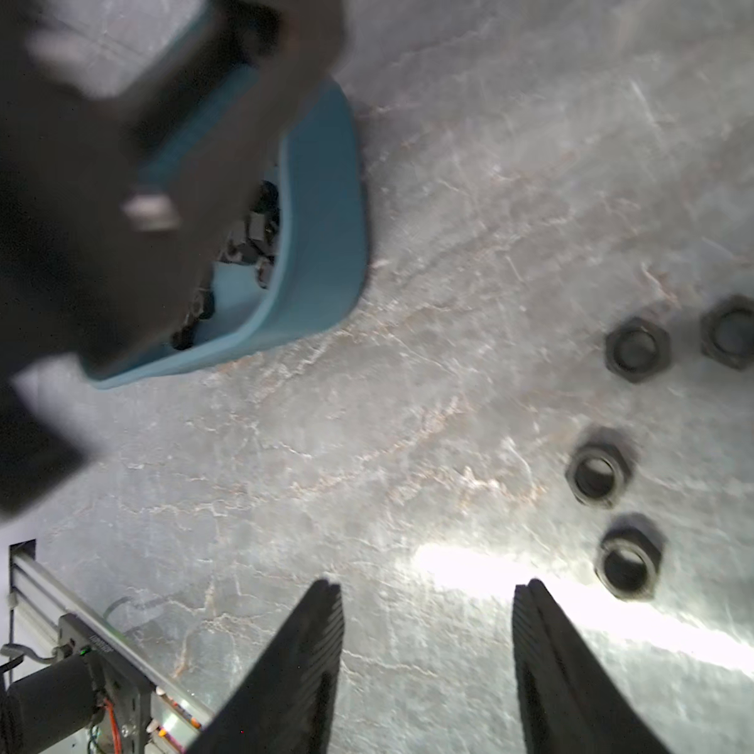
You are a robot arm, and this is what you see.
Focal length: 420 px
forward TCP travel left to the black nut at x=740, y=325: 2.6 in
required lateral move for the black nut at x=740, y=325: right
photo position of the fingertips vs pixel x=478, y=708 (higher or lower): higher
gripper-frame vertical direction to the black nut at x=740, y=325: up
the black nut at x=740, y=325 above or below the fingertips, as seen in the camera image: above
